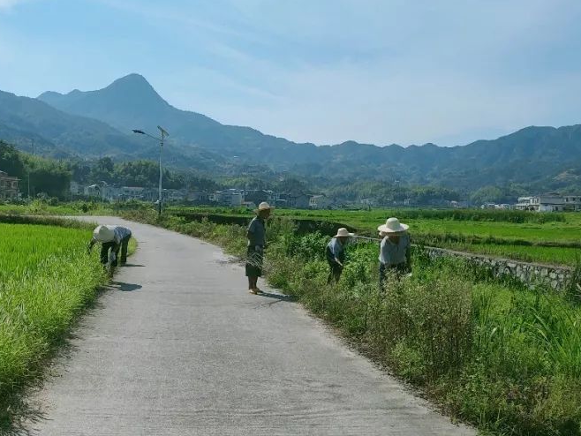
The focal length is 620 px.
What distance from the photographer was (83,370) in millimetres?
5994

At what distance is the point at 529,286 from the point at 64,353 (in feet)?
33.6

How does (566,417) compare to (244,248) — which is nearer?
(566,417)

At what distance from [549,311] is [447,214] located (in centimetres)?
6094

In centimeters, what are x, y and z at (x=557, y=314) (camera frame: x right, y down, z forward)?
(298, 109, 714)

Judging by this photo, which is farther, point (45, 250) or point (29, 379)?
point (45, 250)

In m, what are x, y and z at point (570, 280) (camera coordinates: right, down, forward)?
(5.49, 1.24, 12.57)

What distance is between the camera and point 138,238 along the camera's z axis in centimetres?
2833

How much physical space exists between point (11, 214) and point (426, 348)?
36.3 meters

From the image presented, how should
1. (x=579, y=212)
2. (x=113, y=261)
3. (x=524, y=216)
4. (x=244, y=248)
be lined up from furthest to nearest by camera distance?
(x=579, y=212) > (x=524, y=216) > (x=244, y=248) > (x=113, y=261)

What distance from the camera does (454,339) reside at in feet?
19.6

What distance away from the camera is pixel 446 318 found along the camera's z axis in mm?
5966

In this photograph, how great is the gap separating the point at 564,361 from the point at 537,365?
0.28 meters

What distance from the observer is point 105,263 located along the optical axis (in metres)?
12.7

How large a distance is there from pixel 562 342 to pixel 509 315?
64.2 inches

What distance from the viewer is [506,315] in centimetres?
771

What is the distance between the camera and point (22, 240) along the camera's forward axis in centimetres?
1729

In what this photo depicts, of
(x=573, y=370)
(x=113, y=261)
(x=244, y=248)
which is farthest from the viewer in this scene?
(x=244, y=248)

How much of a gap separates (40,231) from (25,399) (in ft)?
61.7

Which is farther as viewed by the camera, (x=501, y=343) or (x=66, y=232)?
(x=66, y=232)

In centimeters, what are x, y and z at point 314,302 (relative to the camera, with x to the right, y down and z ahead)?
(38, 137, 1004)

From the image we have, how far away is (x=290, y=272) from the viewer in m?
12.9

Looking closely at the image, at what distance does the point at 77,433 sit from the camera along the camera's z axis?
4.30 m
